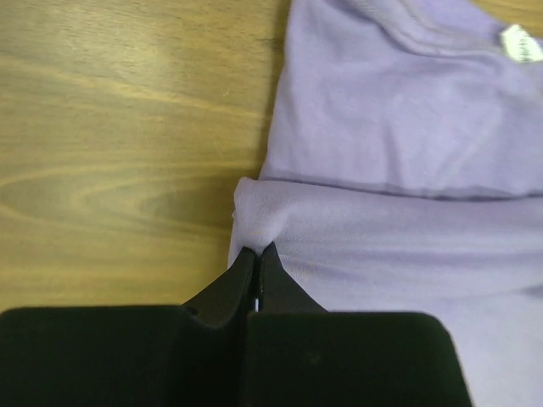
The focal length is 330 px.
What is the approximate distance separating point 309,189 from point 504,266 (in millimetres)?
132

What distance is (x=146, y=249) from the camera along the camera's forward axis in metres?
0.160

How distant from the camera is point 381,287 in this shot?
18.1cm

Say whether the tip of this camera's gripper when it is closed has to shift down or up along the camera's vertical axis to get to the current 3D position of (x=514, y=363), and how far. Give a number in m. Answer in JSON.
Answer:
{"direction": "down", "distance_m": 0.099}

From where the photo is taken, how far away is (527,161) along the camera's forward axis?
17.3cm

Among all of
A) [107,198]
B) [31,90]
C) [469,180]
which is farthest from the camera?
[469,180]

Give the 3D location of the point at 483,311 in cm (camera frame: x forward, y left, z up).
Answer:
(21.7, -13.8, -6.8)

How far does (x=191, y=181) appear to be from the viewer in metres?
0.150

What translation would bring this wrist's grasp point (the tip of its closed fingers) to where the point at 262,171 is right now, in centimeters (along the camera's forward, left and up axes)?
(0.2, -0.1, 3.3)

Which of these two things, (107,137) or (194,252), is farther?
(194,252)

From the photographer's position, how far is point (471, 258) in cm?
18.2

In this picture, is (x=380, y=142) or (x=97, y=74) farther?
(x=380, y=142)

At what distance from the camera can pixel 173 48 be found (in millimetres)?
127

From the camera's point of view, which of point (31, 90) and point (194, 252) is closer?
point (31, 90)

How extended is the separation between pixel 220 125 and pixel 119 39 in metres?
0.048

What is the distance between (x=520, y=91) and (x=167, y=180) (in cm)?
17.1

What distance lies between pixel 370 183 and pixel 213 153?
7.6 centimetres

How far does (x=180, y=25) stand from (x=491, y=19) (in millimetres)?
131

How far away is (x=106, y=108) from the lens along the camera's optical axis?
0.131 meters

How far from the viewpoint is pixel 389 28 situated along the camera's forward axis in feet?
0.436

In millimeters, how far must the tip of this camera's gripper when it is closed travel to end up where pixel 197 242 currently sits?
35

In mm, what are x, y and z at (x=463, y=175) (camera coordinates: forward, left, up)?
(170, -98, 17)

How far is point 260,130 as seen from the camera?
14.6cm

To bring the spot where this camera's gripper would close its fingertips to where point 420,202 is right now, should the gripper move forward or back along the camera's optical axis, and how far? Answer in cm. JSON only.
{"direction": "forward", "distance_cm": 2.0}

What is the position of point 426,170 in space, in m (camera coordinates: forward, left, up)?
(0.164, -0.076, 0.019)

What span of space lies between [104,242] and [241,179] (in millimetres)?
71

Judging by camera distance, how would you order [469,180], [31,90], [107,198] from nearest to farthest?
1. [31,90]
2. [107,198]
3. [469,180]
